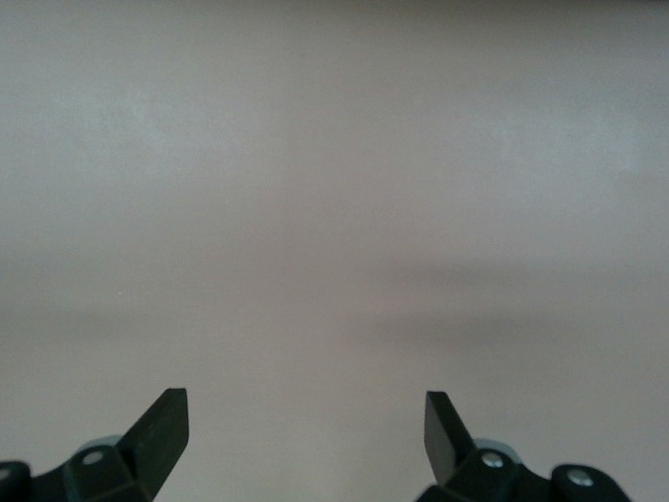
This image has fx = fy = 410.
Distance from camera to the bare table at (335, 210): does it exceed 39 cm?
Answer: yep
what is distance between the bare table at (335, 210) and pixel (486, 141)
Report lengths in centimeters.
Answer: 22.6
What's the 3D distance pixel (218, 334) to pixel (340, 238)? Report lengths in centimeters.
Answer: 21.9
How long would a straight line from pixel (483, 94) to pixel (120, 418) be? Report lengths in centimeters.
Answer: 68.7
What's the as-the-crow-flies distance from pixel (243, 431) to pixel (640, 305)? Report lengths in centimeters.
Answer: 62.1
